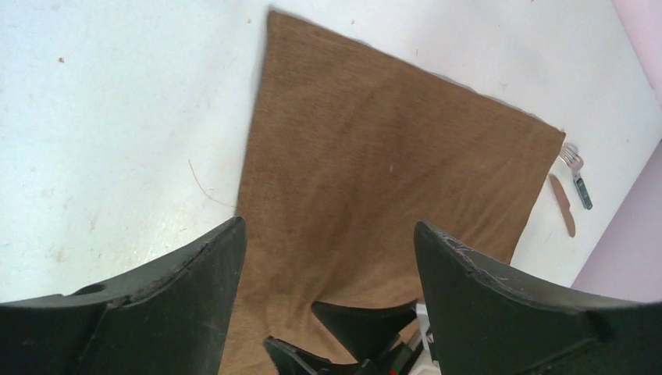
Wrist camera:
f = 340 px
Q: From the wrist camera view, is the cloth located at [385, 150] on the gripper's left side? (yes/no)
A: No
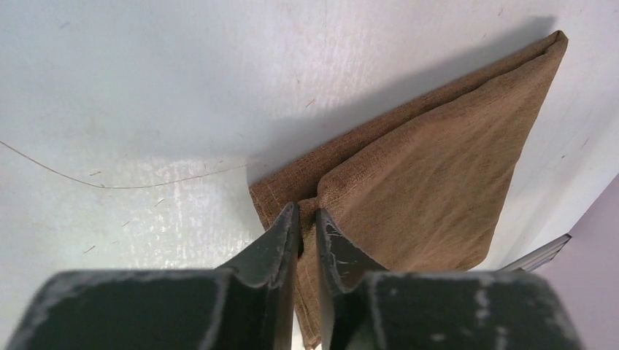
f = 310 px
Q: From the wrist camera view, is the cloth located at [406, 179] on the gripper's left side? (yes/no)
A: No
